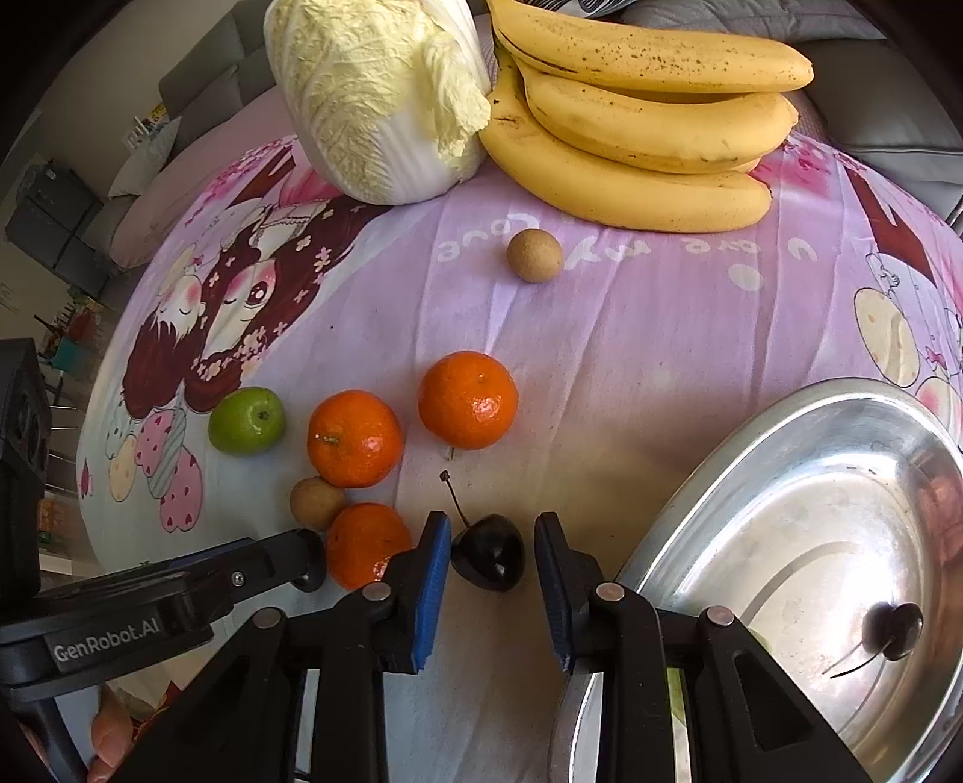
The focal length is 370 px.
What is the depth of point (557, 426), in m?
0.140
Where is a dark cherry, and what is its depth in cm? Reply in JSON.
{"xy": [486, 550], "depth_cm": 11.7}
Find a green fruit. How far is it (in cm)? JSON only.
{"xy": [245, 422], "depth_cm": 15.3}
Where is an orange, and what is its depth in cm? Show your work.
Location: (466, 395)
Edges: (427, 371), (509, 427)
Span in pixels = sqrt((509 - 427)^2 + (427 - 371)^2) = 99 px
Physical span: about 3.6 cm
Distance from the camera = focal length * physical span / span in pixels = 370 * 3.6 / 99 = 13.5 cm
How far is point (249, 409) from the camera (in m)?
0.154
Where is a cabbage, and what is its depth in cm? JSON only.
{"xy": [396, 123], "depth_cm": 12.4}
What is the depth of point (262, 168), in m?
0.296
